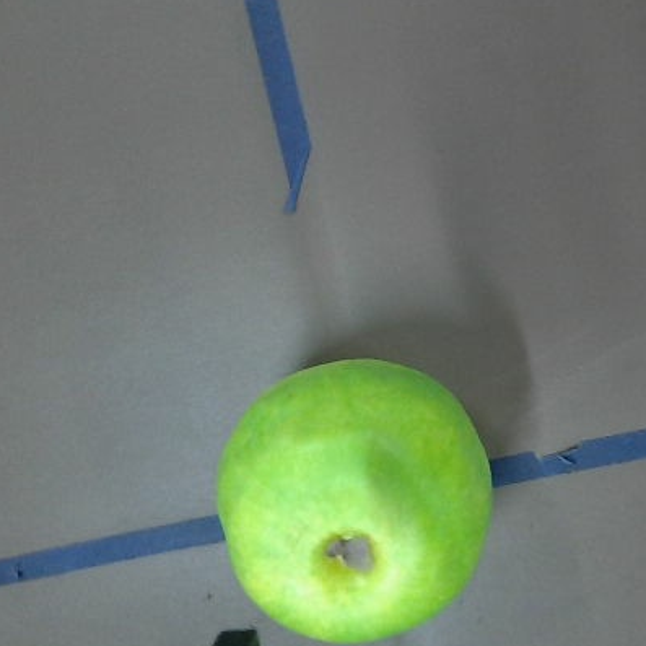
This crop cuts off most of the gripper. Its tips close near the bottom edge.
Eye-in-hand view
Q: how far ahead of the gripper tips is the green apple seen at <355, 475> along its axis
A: 36 millimetres.
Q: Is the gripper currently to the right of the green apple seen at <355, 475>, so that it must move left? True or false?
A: True.
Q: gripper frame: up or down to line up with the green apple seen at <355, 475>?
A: Up.
